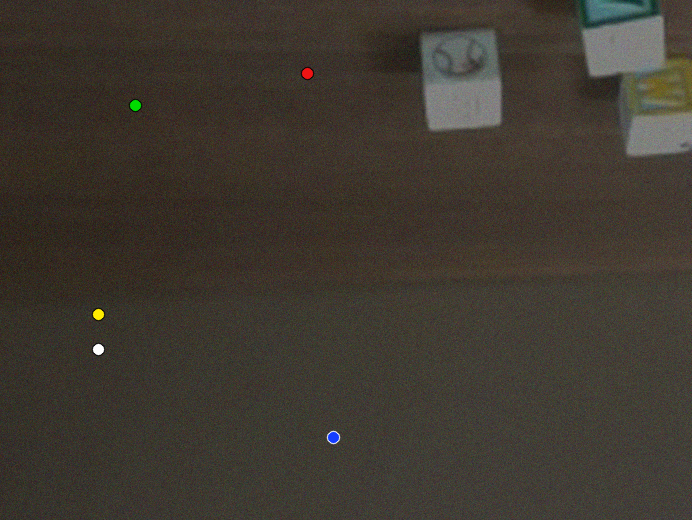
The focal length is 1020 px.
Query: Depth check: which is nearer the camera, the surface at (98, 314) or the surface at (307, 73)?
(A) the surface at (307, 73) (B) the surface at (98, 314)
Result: A
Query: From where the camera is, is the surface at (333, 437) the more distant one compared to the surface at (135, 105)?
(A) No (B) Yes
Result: B
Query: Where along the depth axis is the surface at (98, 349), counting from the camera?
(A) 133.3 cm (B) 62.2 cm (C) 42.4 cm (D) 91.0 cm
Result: B
